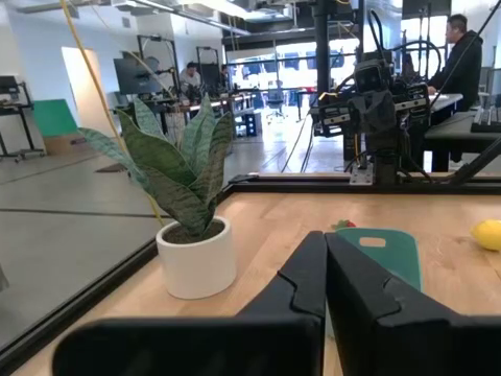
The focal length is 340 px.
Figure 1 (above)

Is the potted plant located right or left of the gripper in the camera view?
left
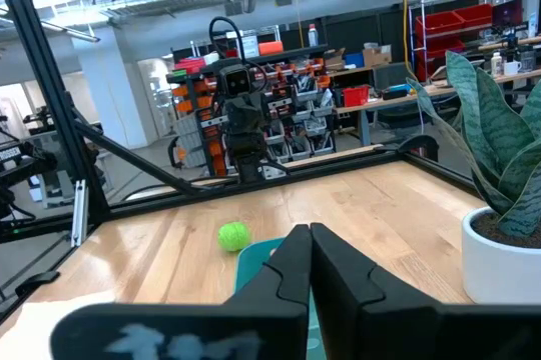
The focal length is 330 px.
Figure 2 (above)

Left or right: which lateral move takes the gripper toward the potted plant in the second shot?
right
